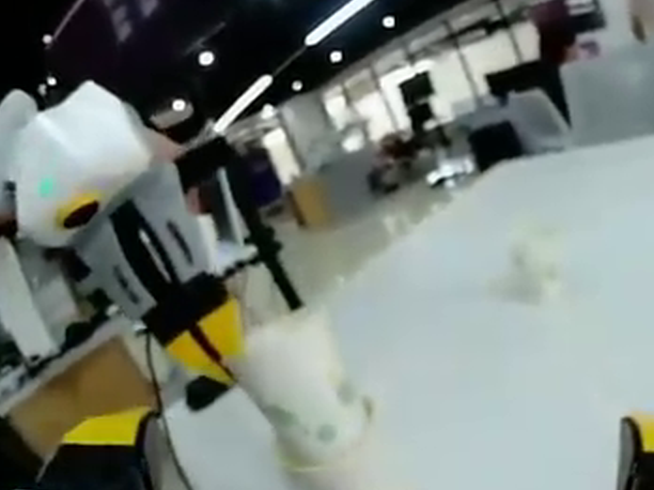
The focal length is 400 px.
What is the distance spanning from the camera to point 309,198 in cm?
536.7

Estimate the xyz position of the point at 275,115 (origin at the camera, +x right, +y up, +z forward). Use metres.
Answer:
(-0.776, 1.851, 5.512)

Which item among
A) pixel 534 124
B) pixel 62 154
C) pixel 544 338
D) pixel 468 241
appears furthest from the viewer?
pixel 534 124

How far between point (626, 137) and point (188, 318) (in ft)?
3.777

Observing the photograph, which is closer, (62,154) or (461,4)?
(62,154)

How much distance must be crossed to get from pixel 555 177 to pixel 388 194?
4.661 m

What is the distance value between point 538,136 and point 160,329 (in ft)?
7.727

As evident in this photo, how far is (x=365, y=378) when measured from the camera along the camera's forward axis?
0.455 m

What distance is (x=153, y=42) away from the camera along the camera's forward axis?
64.8cm

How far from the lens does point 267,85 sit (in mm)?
5423

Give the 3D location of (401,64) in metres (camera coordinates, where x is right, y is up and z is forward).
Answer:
(1.006, 2.606, 5.266)

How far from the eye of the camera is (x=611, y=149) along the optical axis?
84.0cm

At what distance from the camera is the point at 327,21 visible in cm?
457.0

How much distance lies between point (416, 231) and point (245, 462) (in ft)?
2.189

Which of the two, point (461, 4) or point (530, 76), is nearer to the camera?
point (530, 76)

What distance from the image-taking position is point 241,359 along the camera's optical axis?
21.3cm

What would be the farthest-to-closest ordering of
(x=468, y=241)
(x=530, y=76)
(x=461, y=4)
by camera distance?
(x=461, y=4) > (x=530, y=76) > (x=468, y=241)

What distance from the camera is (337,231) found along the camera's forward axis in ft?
16.982

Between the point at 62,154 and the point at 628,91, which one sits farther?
the point at 628,91

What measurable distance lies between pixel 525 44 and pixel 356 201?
3268 millimetres

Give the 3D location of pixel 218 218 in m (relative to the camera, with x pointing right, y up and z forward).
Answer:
(-0.213, 0.051, 0.765)

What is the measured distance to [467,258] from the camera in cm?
64.1

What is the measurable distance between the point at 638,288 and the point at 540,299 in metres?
0.122
